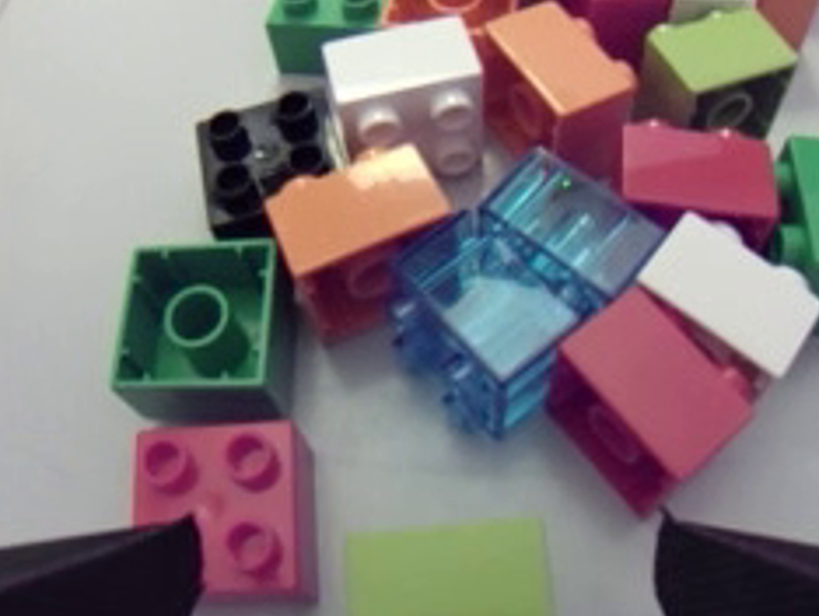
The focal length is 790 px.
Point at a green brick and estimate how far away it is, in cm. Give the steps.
Position in the image: (446, 586)
Edges: (347, 610), (549, 590)
Apparent size = √((549 − 347)² + (610 − 590)²) = 203 px
True size ≈ 3.1 cm
Depth = focal length × true size ÷ apparent size = 790 × 3.1 ÷ 203 = 12.1 cm
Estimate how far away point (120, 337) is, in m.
0.15
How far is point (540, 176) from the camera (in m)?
0.15
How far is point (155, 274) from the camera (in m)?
0.16
